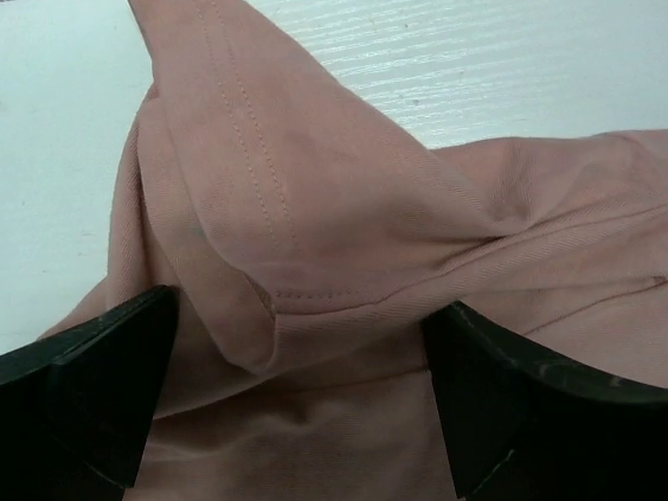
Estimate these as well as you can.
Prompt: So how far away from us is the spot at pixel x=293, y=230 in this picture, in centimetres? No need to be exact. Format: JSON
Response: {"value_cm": 14}

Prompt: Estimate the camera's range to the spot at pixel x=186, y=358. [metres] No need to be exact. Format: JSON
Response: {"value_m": 0.14}

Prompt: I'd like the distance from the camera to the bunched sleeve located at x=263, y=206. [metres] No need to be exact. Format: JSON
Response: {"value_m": 0.14}

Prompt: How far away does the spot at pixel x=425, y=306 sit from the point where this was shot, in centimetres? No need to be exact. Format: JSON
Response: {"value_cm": 14}

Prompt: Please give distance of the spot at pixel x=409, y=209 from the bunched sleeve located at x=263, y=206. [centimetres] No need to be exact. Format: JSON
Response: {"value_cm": 4}

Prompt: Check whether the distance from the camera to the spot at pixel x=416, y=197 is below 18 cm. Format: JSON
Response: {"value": true}

